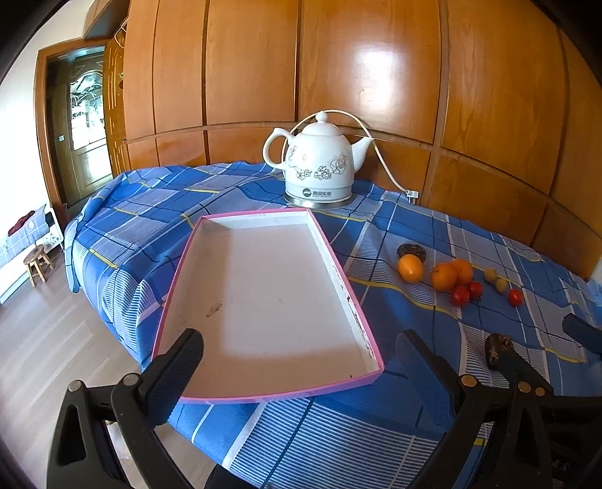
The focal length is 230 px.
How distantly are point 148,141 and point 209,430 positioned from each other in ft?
4.066

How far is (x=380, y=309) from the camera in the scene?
24.5cm

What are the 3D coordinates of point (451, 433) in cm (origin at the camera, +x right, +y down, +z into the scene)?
(4.2, 4.7, 3.9)

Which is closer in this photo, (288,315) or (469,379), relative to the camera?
(469,379)

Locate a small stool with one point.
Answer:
(37,260)

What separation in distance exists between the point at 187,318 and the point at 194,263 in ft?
0.315

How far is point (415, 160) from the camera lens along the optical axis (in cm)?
49.2

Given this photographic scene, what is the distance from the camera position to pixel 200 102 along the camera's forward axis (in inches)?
25.37

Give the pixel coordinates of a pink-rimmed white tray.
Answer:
[367,331]

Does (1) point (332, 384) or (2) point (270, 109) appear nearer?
(1) point (332, 384)

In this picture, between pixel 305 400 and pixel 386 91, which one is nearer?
pixel 305 400

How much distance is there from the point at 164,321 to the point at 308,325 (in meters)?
0.143

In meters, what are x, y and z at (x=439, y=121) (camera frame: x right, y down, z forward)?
(0.340, -0.342, 0.406)

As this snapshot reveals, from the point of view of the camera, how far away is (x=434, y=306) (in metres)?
0.248

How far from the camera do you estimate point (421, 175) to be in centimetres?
50.5

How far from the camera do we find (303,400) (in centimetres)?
17.0

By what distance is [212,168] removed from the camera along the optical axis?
2.336ft

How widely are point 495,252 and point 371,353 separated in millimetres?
425

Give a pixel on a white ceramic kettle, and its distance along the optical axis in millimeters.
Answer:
[319, 165], 409 millimeters

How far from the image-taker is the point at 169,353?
79 millimetres
